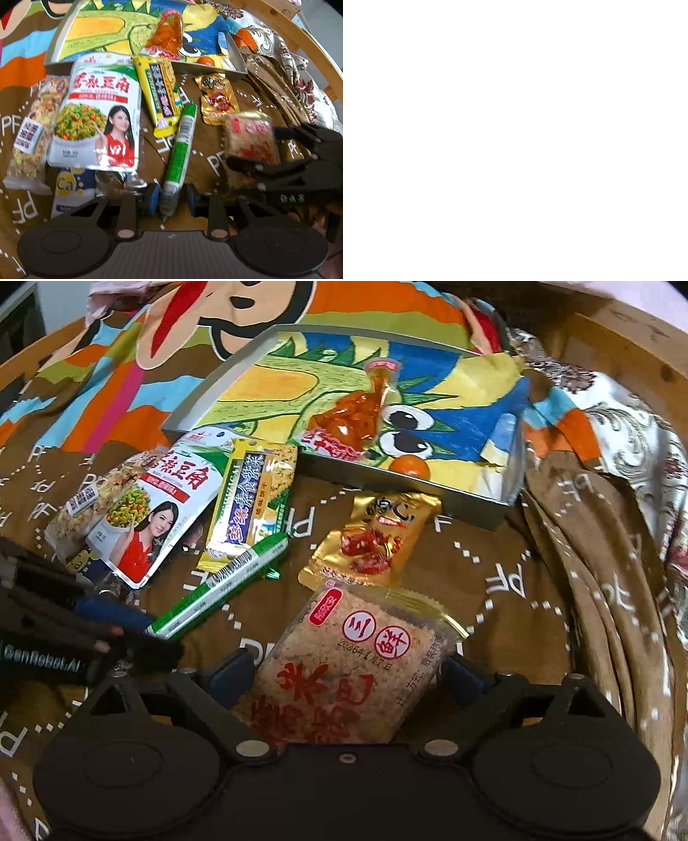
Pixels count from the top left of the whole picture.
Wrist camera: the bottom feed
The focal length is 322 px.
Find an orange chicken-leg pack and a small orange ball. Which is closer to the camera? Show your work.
Orange chicken-leg pack: pixel (353, 410), depth ≈ 26.2 cm
Small orange ball: pixel (410, 467), depth ≈ 23.3 cm
Compare the depths: 23.3 < 26.2
Closer to the camera: small orange ball
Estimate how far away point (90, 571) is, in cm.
18.2
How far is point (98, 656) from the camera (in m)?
0.098
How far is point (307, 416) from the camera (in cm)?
30.6
